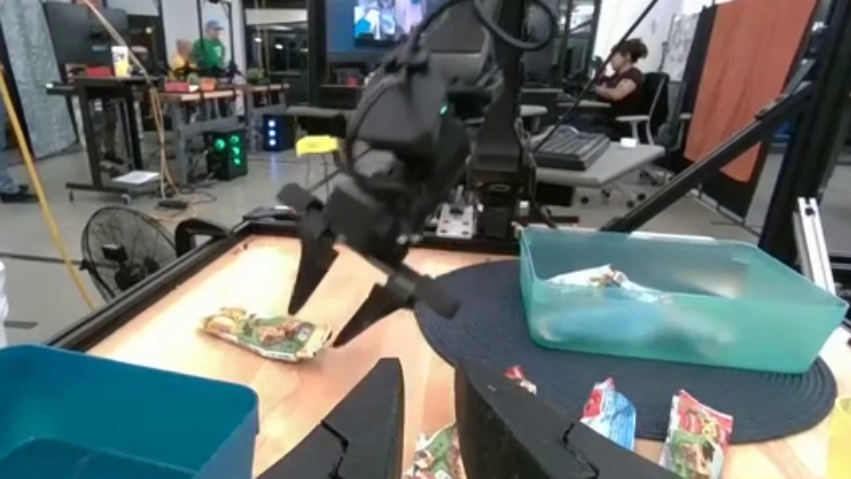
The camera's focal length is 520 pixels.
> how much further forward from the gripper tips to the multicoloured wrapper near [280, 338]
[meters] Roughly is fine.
Around 0.32 m forward.
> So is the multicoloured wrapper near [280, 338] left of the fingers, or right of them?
My answer: left.
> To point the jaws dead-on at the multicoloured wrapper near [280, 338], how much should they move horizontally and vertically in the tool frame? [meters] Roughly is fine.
Move the gripper 0.10 m left and 0.15 m down.
